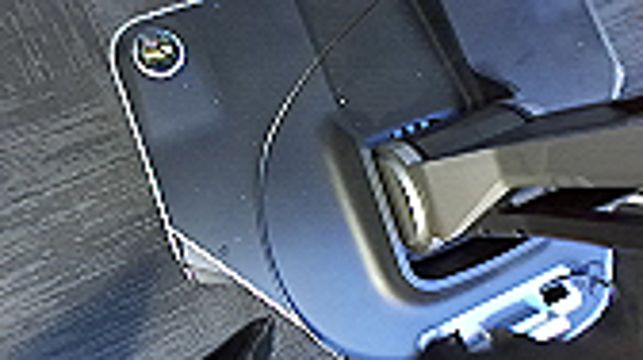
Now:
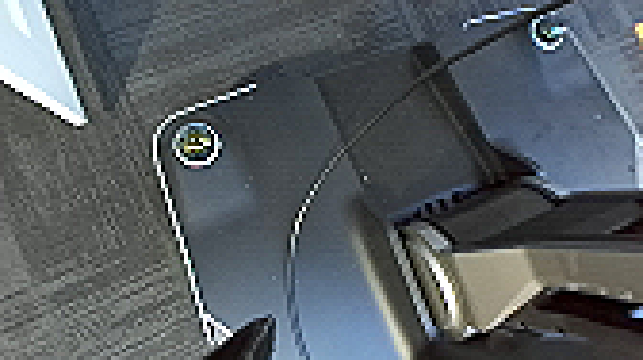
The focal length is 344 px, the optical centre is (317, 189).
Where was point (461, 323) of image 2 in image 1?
[426, 236]
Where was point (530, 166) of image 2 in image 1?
[509, 89]
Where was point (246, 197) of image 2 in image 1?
[214, 112]
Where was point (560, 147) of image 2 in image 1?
[541, 74]
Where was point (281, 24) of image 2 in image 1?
out of view
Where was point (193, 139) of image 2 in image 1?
[154, 46]
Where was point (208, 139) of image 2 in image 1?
[171, 48]
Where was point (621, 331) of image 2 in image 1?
[577, 221]
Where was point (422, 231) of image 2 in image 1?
[396, 149]
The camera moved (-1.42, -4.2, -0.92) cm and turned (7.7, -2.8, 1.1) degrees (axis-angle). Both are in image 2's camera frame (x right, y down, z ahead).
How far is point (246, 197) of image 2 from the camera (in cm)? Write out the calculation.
Same point in image 1: (214, 112)
Lens distortion: small
With the camera's turn undone = (214, 112) rotated by (-7.7, 2.8, -1.1) degrees = (233, 162)
Parallax in y = 162 - 197 = -35 px
Pixels from centre = 162 - 189 = -27 px
Depth = (focal length × move down - pixels from centre × move ahead) / parallax = (344 × (-4.2) - (-27) × (-0.92)) / (-35) = (-1444.8 - 24.84) / (-35) = -1469.64 / (-35) = 42.0 cm
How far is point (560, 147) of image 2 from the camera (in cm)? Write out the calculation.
Same point in image 1: (541, 74)
Lens distortion: small
With the camera's turn undone = (541, 74) rotated by (-7.7, 2.8, -1.1) degrees = (555, 116)
Parallax in y = 116 - 147 = -31 px
Pixels from centre = 116 - 189 = -73 px
Depth = (focal length × move down - pixels from centre × move ahead) / parallax = (344 × (-4.2) - (-73) × (-0.92)) / (-31) = (-1444.8 - 67.16) / (-31) = -1511.96 / (-31) = 48.8 cm
